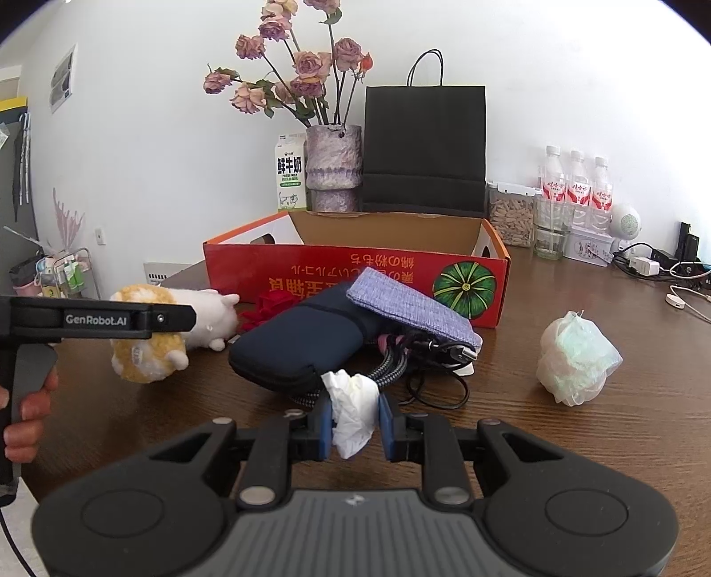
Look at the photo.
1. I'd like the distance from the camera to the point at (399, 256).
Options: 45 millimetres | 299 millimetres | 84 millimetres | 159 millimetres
299 millimetres
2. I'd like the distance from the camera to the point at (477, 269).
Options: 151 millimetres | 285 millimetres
285 millimetres
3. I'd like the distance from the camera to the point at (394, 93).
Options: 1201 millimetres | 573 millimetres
573 millimetres
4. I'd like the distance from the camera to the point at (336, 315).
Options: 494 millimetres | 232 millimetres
232 millimetres
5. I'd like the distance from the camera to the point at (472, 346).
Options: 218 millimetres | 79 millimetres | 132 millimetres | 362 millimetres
218 millimetres
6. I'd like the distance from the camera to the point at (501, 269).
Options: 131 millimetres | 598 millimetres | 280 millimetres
280 millimetres
